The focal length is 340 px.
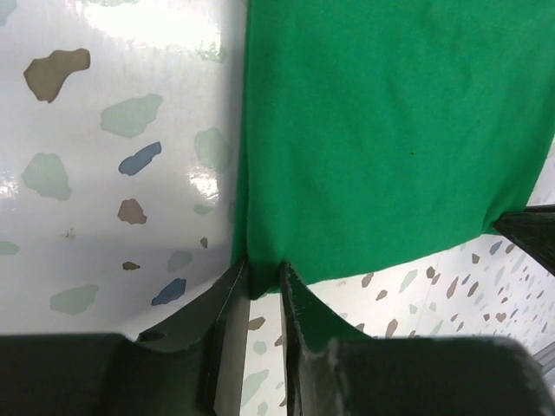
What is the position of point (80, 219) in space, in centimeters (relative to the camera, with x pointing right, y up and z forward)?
(-6.9, -0.3, 11.3)

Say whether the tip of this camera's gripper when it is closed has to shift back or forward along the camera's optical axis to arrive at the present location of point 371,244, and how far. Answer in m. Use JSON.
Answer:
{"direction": "forward", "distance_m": 0.043}

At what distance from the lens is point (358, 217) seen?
176mm

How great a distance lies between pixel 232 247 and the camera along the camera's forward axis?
150mm

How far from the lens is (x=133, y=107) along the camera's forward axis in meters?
0.110

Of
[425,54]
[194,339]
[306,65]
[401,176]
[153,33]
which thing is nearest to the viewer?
[194,339]

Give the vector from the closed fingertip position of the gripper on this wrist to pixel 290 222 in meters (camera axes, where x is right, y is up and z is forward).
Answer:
(0.012, 0.019, 0.004)

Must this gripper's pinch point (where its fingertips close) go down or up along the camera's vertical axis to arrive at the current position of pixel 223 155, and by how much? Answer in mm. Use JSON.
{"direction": "up", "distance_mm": 46}

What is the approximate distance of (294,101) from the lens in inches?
5.23

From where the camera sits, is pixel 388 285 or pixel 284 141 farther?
pixel 388 285

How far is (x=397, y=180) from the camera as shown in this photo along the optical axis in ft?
0.604

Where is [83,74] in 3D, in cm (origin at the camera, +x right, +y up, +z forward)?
(-5.9, 4.1, 10.0)

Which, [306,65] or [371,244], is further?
[371,244]

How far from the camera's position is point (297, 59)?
0.415 feet

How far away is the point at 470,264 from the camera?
0.931 ft

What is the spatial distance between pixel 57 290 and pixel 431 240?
0.681ft

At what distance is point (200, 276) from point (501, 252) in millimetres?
290

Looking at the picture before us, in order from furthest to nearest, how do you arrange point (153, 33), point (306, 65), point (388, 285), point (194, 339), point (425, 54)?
point (388, 285)
point (425, 54)
point (306, 65)
point (153, 33)
point (194, 339)

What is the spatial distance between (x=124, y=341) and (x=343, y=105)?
0.134 metres

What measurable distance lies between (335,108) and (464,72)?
3.56 inches

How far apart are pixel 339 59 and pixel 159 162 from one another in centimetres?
8.1

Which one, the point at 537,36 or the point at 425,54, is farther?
the point at 537,36

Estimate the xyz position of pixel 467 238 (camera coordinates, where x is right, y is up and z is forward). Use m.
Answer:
(0.134, -0.020, 0.244)

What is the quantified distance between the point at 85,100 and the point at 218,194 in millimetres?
56

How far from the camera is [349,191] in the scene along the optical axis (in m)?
0.166

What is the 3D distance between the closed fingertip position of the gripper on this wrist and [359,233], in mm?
61

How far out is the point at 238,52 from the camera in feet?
0.398
